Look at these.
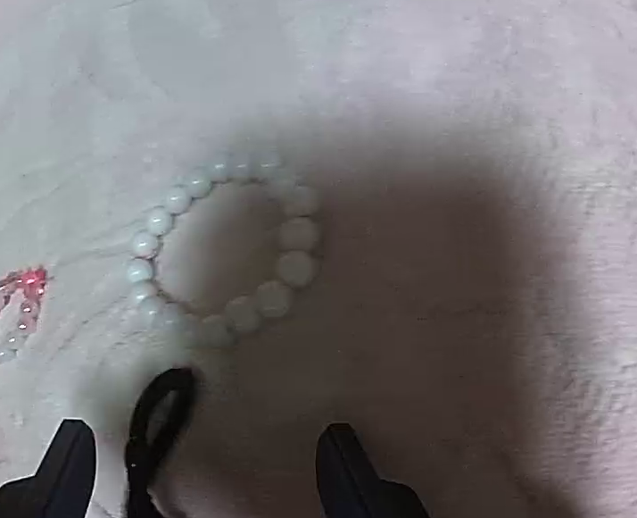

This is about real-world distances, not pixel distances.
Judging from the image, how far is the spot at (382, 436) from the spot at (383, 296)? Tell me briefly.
3.3 cm
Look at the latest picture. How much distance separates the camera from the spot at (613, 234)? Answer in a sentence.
The spot at (613, 234) sits about 11.3 cm away.
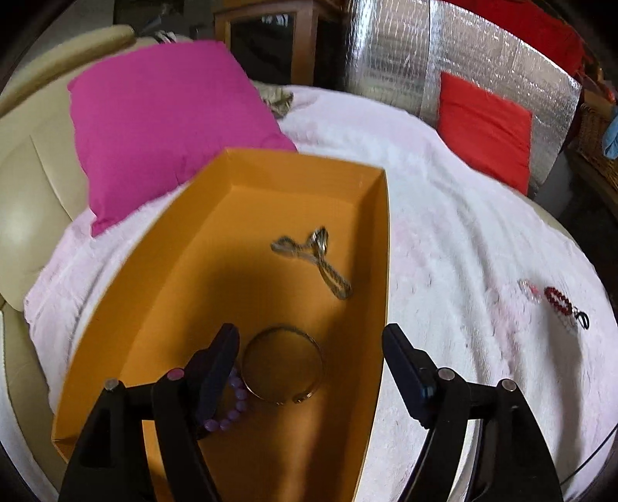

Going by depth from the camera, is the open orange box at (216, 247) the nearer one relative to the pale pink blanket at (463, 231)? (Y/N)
Y
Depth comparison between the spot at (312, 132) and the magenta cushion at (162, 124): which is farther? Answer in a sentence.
The spot at (312, 132) is more distant.
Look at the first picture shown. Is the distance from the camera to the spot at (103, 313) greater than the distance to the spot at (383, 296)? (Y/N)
Y
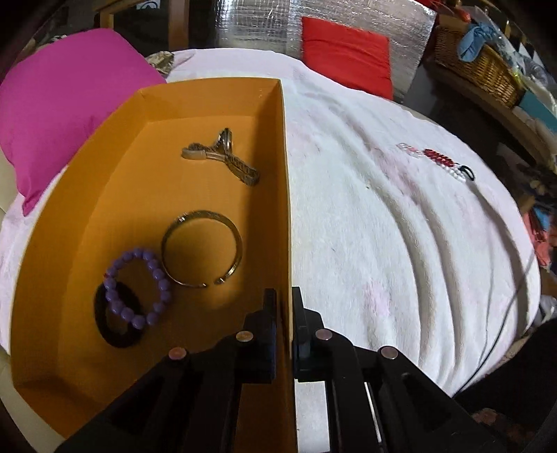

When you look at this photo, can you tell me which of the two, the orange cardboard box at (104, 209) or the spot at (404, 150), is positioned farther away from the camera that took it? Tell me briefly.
The spot at (404, 150).
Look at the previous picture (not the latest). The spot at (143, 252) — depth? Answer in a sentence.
I'd estimate 16.7 cm.
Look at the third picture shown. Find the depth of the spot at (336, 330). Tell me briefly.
Approximately 13.5 cm.
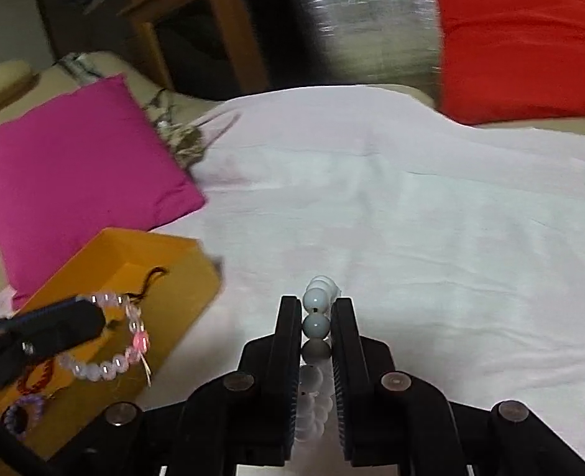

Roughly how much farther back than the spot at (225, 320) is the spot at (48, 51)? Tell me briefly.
Close to 305.6 cm.
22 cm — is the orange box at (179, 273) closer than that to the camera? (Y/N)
N
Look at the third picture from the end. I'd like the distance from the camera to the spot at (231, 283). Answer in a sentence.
The camera is 20.6 cm from the spot at (231, 283).
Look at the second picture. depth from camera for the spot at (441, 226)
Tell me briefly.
28.8 cm.
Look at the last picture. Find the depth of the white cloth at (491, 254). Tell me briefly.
Roughly 30.6 cm.
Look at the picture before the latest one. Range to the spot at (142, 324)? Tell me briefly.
Roughly 10.8 cm from the viewpoint.
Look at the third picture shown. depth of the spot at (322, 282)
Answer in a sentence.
That's 15.3 cm.
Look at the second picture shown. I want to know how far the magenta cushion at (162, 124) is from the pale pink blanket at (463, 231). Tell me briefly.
Best guess: 46.9 cm.
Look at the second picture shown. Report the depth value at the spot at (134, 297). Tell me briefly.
About 16.3 cm from the camera.
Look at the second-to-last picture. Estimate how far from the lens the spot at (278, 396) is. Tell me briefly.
Maybe 10.3 cm.
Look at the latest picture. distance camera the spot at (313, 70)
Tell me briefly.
Approximately 106.3 cm.
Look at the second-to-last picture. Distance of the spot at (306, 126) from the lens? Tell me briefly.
Roughly 27.9 cm.
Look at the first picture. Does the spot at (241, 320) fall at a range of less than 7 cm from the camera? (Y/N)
N
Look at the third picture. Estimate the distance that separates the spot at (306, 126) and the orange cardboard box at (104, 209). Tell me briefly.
Somewhere around 27.9 cm.
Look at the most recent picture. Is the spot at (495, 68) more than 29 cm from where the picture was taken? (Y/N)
Y
